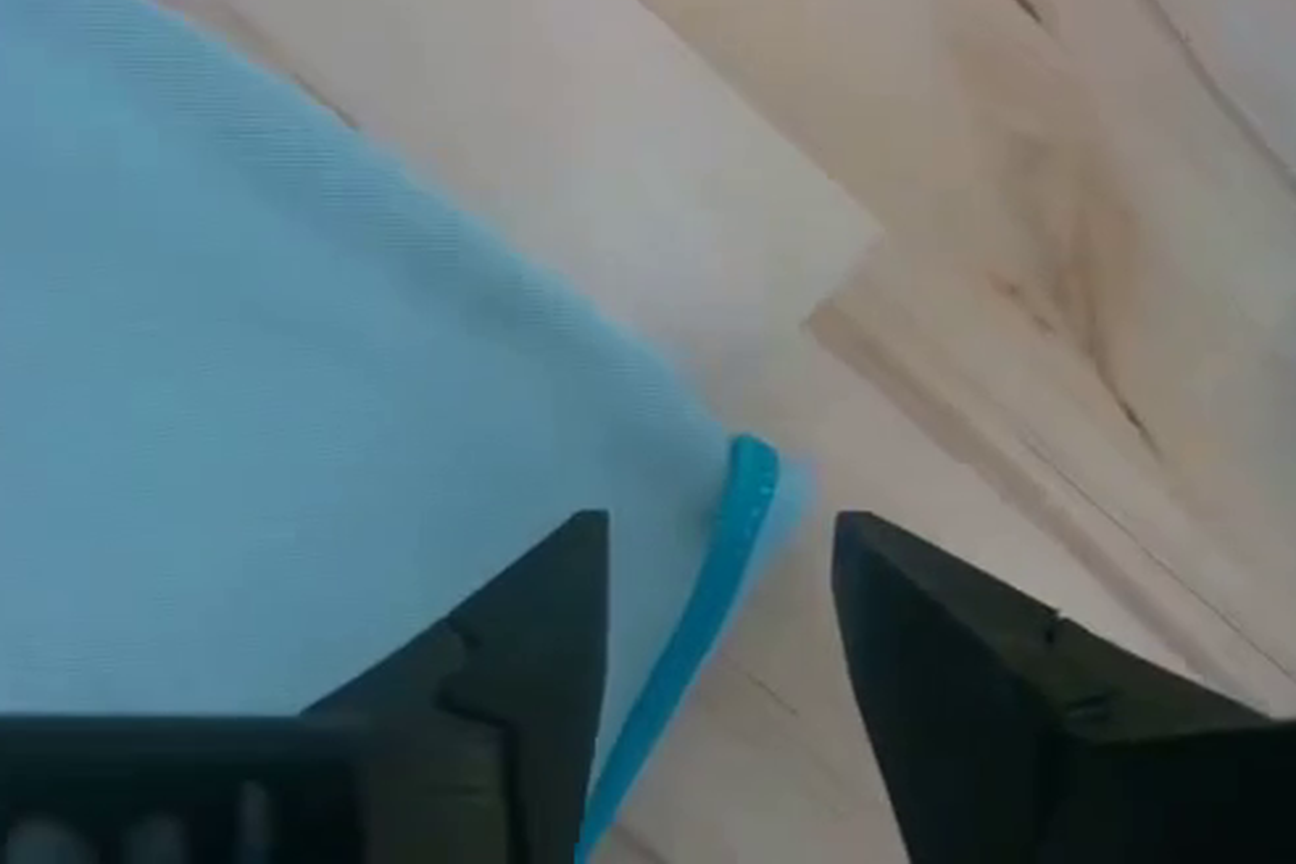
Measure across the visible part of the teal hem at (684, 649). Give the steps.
Real size ~ 5.9 cm
Edge pixels: (623, 802), (767, 443)
Size in the image = sqrt((767 - 623)**2 + (802 - 443)**2) = 387 px
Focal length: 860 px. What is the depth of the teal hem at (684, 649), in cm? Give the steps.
Depth = focal length * real size / size in the image = 860 * 5.9 / 387 = 13.1 cm
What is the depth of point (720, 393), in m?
0.13
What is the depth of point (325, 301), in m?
0.13
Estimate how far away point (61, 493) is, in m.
0.12
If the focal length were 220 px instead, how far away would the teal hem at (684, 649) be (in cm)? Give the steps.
Depth = focal length * real size / size in the image = 220 * 5.9 / 387 = 3.4 cm
